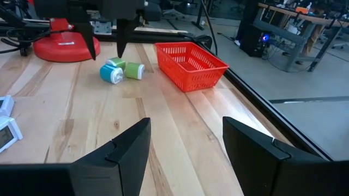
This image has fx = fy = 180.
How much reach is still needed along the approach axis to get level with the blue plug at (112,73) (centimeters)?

24.4 centimeters

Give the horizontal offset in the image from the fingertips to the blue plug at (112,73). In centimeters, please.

13.1 centimeters left

